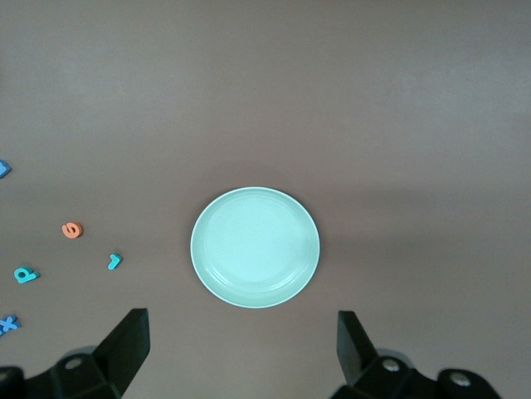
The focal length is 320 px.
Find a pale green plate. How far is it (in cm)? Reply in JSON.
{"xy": [255, 247], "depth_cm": 51.5}
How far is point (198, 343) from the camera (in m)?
0.556
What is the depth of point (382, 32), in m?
0.451
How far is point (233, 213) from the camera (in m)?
0.501
